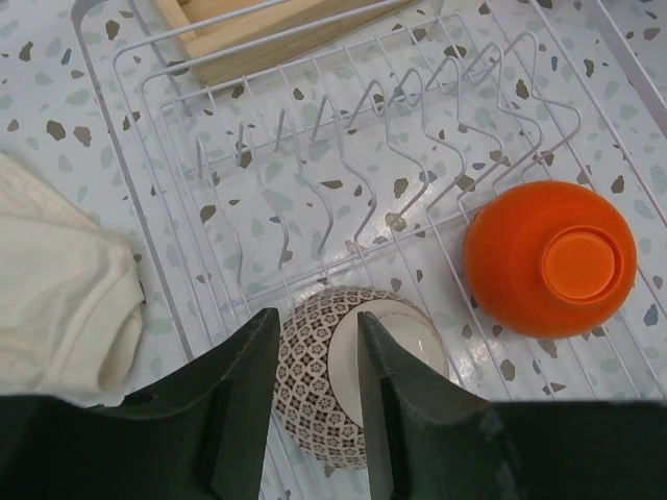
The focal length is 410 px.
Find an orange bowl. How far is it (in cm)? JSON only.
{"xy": [549, 254], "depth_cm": 24.1}
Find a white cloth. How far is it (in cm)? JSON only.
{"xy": [70, 289], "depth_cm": 27.3}
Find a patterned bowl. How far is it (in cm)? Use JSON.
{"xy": [316, 395], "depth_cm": 21.3}
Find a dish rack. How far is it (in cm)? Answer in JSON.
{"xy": [341, 166], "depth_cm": 34.3}
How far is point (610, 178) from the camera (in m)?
0.356
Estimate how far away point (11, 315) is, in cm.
27.5
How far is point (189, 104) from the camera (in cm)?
34.7
